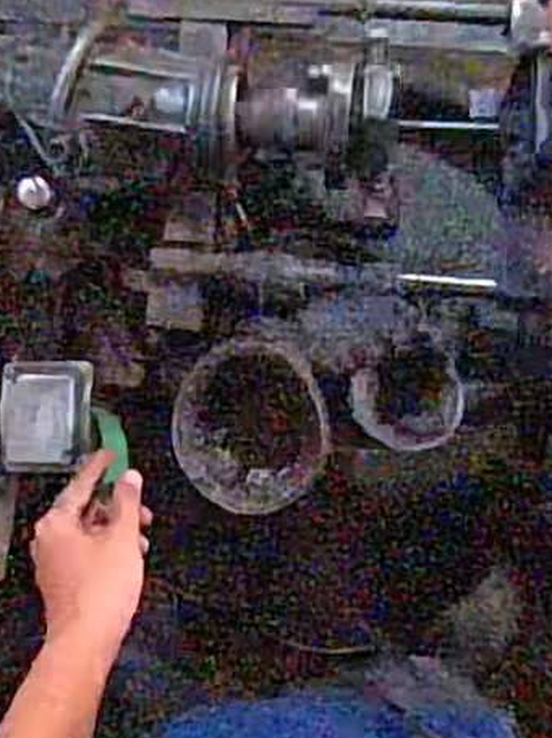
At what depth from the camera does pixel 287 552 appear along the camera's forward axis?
0.705 m

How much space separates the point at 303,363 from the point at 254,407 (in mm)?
49

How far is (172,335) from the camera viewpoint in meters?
0.709

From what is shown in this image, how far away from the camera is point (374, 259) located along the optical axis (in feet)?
2.228

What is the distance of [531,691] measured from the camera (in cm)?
61.4

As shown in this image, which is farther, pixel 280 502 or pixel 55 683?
pixel 280 502

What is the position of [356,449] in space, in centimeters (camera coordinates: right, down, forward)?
(5.9, 5.8, 69.7)

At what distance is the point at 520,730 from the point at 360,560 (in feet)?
0.504

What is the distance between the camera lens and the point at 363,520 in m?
0.694

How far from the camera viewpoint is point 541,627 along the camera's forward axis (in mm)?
627

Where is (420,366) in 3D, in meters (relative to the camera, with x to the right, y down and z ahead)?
(0.103, -0.002, 0.683)

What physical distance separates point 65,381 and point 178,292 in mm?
117

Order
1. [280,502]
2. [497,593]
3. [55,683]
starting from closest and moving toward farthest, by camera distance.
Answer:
[55,683]
[497,593]
[280,502]

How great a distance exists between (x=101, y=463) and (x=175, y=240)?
16.7 centimetres

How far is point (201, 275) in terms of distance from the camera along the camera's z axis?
695mm

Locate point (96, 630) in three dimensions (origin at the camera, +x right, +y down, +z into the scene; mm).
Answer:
(-105, 152, 566)

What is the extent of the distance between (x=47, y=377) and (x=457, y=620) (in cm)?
34.9

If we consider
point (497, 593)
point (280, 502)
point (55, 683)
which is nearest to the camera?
point (55, 683)

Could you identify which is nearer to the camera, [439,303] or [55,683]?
[55,683]

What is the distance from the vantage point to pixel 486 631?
25.25 inches

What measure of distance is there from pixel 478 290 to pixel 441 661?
0.251 meters

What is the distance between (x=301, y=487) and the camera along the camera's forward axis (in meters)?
0.707

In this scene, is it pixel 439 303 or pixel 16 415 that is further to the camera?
pixel 16 415
